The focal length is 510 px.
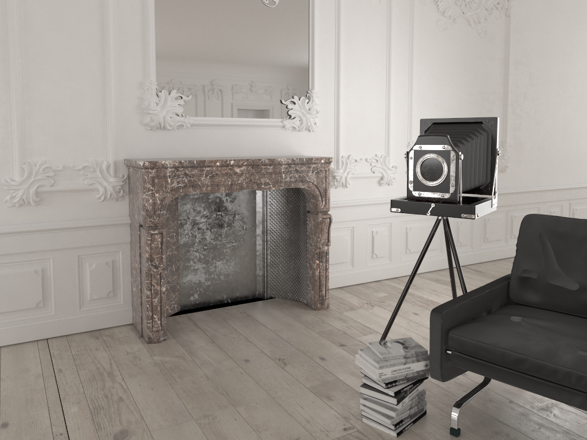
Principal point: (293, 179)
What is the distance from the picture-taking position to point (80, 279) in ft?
11.8

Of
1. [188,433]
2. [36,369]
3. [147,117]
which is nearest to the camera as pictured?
[188,433]

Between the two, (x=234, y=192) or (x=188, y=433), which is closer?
(x=188, y=433)

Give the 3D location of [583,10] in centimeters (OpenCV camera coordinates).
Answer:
(363, -212, 634)

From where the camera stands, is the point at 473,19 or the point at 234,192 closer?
the point at 234,192

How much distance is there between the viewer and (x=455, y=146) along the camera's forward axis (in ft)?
9.65

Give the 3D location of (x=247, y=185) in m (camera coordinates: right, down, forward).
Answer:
(-0.34, 0.04, 3.70)

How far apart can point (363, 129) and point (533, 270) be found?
2.34 m

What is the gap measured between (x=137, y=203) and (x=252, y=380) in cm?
143

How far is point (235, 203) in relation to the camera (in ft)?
14.1

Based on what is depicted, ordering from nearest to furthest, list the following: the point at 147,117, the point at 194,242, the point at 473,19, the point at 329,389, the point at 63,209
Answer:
1. the point at 329,389
2. the point at 63,209
3. the point at 147,117
4. the point at 194,242
5. the point at 473,19

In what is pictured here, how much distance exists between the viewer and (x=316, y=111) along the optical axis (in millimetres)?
4490

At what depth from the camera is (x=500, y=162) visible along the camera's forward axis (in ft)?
18.7

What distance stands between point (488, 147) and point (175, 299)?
2611 mm

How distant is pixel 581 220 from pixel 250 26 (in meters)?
2.79

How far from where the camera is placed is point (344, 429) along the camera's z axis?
242 cm

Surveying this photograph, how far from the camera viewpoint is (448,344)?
2.33 m

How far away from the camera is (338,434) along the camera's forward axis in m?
2.38

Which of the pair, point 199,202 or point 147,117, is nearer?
point 147,117

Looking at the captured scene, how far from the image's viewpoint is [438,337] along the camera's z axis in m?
2.36

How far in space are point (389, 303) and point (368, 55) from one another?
2262 mm

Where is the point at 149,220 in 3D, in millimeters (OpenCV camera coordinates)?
(-957, 275, 3364)

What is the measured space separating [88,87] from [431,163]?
7.82 feet
